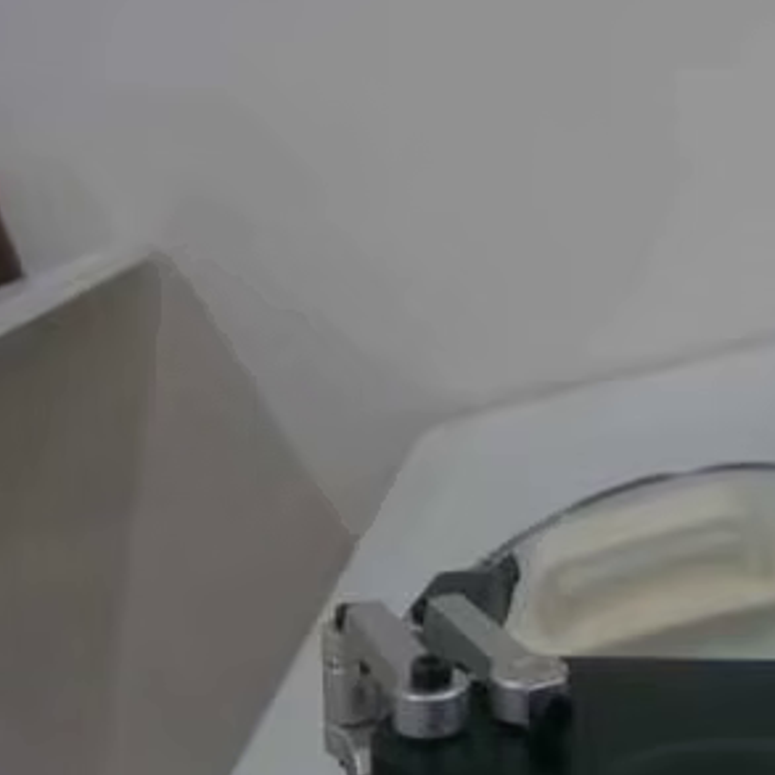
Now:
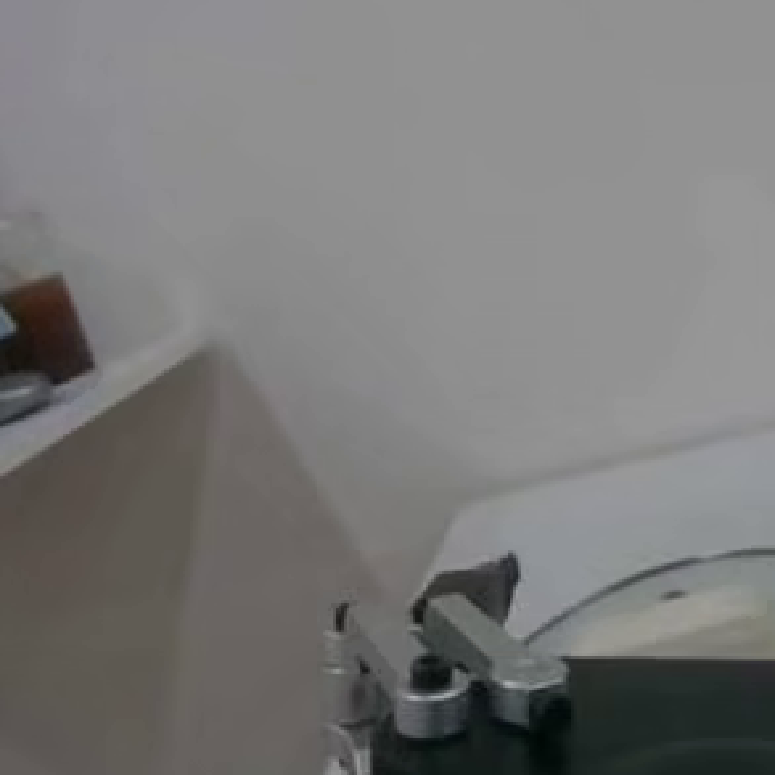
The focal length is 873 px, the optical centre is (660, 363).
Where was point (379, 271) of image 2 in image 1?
[332, 180]
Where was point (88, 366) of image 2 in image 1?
[16, 275]
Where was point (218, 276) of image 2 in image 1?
[158, 184]
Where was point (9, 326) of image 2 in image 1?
out of view
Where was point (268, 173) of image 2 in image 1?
[211, 71]
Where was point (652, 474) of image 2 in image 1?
[619, 395]
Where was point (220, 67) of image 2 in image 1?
out of view
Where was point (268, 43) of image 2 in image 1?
out of view
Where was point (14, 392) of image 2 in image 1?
out of view
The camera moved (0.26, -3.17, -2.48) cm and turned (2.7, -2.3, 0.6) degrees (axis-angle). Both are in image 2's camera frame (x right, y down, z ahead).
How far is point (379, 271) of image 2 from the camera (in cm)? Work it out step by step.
Match in image 1: (332, 180)
Lens distortion: small
With the camera's turn undone = (332, 180) rotated by (-2.7, 2.3, -0.6) degrees = (372, 228)
Parallax in y = 228 − 271 = -43 px
Pixels from centre = 228 − 363 = -135 px
Depth = (focal length × move down − pixels from centre × move ahead) / parallax = (873 × (-3.17) − (-135) × (-2.48)) / (-43) = (-2767.41 − 334.8) / (-43) = -3102.21 / (-43) = 72.1 cm
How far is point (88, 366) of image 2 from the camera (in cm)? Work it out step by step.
Match in image 1: (16, 275)
Lens distortion: too large to triangulate
Depth ≈ 68.8 cm
